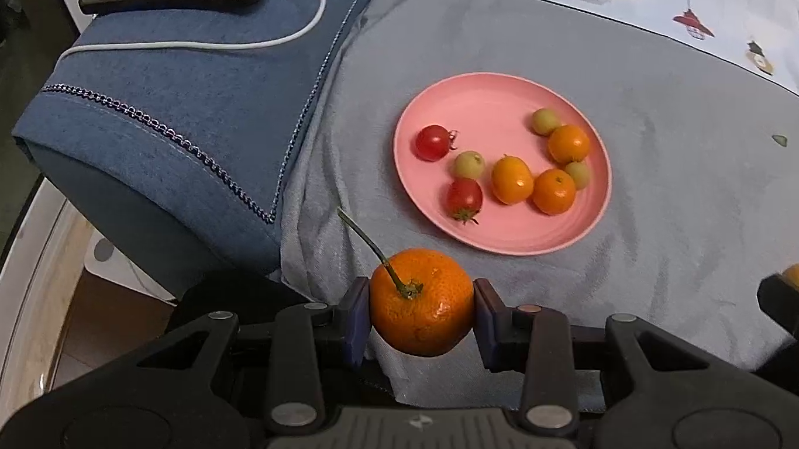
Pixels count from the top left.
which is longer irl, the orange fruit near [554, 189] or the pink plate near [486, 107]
The pink plate.
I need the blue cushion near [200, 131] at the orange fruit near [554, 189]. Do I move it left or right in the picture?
Right.
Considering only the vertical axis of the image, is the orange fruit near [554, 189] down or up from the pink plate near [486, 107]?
Down.
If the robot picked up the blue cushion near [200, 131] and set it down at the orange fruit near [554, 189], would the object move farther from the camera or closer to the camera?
Farther.
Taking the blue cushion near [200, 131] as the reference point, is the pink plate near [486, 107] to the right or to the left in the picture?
Right.
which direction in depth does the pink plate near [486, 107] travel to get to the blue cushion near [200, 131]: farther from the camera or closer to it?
Closer.
